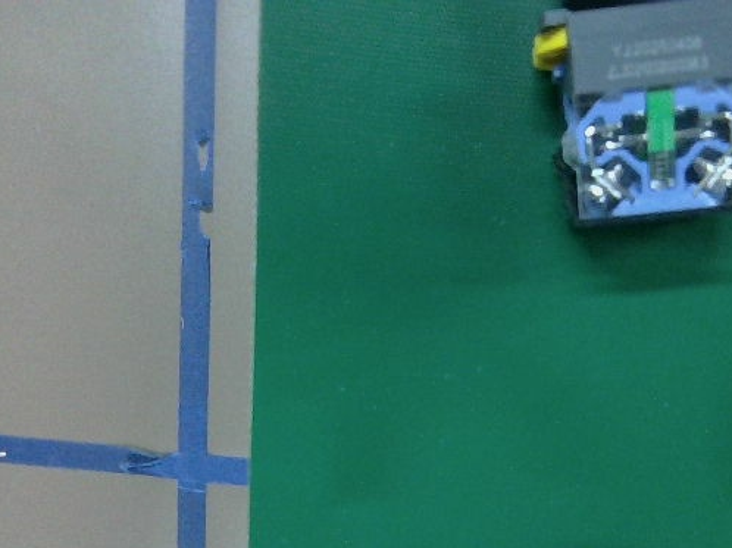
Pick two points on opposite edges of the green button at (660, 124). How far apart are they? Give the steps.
Physical size ≈ 1.1 cm
Opposite edges: (660, 91), (661, 152)
Apparent size = sqrt((661 - 660)^2 + (152 - 91)^2) = 61 px
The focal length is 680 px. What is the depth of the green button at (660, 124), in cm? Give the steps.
Distance from the camera = focal length * physical size / apparent size = 680 * 1.1 / 61 = 12.3 cm
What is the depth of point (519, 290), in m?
0.153
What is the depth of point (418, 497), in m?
0.161
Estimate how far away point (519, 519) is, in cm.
16.1
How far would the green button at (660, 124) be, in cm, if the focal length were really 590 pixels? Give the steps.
Distance from the camera = focal length * physical size / apparent size = 590 * 1.1 / 61 = 10.6 cm
